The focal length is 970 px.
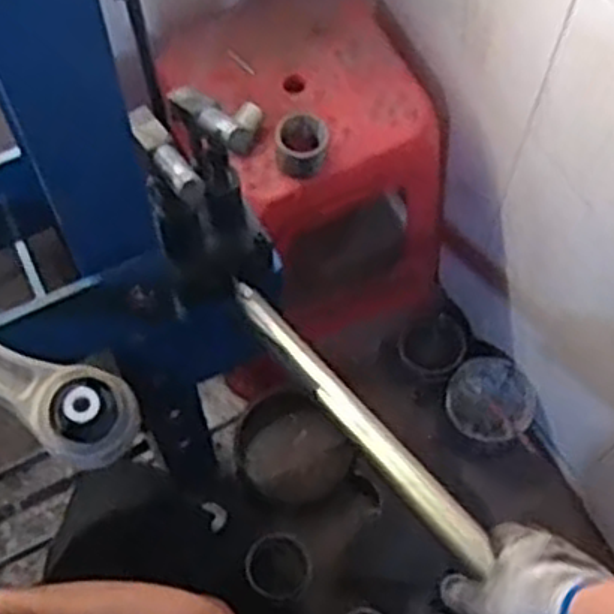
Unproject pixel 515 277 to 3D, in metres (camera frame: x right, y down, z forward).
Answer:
(0.255, -0.034, 1.186)

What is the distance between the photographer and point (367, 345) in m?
1.35

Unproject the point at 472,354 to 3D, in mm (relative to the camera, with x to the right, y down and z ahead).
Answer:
(230, 67, 1343)

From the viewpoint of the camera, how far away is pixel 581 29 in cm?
89.8

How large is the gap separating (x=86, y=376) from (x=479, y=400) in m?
0.79

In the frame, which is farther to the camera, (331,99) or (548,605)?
(331,99)

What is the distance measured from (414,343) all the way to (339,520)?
26.7cm

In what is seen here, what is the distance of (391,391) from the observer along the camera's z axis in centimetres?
133.3

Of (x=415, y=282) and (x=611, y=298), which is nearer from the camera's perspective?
(x=611, y=298)

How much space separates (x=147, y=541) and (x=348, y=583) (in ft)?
0.90

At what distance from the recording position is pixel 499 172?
3.710 feet

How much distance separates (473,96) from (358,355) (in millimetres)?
404

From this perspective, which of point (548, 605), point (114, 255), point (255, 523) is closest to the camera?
point (548, 605)

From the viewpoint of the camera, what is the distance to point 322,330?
1.35m

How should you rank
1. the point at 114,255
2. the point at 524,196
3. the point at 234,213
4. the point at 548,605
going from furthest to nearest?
the point at 524,196
the point at 234,213
the point at 114,255
the point at 548,605

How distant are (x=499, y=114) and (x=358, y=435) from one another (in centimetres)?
46.2

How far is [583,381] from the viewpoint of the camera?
113.4 cm

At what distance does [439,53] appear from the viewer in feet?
3.75

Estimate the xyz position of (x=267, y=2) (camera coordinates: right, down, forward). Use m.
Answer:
(-0.044, -0.338, 1.100)

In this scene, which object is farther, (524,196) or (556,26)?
(524,196)

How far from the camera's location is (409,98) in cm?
109.7

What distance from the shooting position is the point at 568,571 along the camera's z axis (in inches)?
24.14

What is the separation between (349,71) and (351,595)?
653mm
